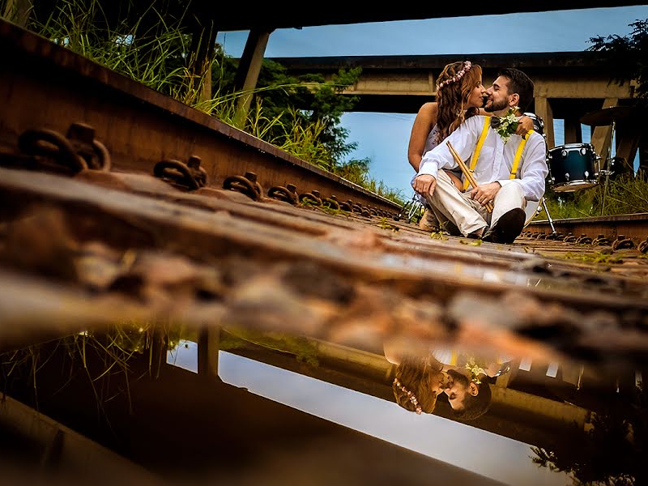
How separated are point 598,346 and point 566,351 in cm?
3

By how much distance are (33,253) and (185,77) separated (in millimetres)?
2336

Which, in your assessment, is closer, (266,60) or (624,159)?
(266,60)

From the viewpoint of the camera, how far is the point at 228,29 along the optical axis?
5.70 meters

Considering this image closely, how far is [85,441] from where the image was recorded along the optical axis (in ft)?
2.06

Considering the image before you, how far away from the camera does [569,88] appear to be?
1056 cm

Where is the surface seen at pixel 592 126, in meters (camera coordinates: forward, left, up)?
(10.68, -6.26, 2.71)

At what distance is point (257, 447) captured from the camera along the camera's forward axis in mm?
640

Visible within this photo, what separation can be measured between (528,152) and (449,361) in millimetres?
2917

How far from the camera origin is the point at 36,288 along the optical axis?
17.0 inches

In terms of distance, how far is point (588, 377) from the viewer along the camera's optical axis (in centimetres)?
86

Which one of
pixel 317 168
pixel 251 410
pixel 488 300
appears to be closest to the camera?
pixel 488 300

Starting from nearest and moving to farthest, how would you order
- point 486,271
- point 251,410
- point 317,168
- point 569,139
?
1. point 251,410
2. point 486,271
3. point 317,168
4. point 569,139

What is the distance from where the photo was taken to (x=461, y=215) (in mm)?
2828

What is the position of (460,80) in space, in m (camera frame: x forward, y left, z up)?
(3.41, -1.01, 1.21)

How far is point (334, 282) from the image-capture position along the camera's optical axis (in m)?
0.51

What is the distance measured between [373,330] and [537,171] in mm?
3110

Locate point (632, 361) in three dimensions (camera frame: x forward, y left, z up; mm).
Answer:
(421, -283, -109)

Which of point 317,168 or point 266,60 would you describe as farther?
point 266,60

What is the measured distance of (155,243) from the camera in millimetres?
538

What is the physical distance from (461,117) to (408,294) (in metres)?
3.21

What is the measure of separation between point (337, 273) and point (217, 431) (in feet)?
1.06

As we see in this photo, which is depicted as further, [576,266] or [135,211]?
[576,266]
